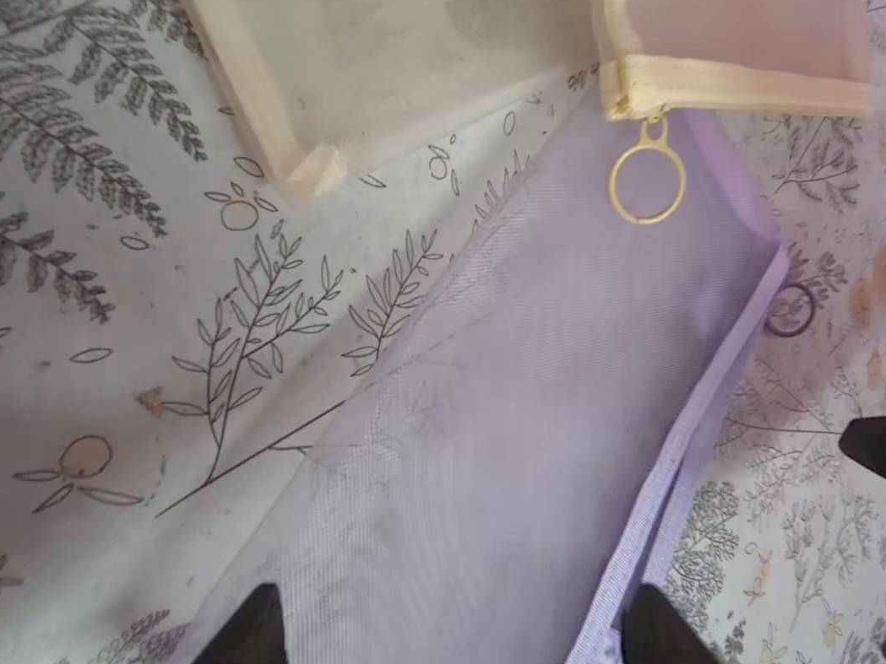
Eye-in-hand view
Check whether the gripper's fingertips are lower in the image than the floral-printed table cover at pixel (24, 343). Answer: yes
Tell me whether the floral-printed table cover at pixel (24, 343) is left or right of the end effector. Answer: left
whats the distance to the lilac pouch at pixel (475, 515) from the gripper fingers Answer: about 71 mm
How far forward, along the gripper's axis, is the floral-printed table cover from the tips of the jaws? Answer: about 30 mm
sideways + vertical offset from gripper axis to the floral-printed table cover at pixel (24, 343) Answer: left by 85 mm and up by 29 mm
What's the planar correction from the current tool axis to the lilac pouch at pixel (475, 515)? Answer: right by 3 mm and down by 43 mm
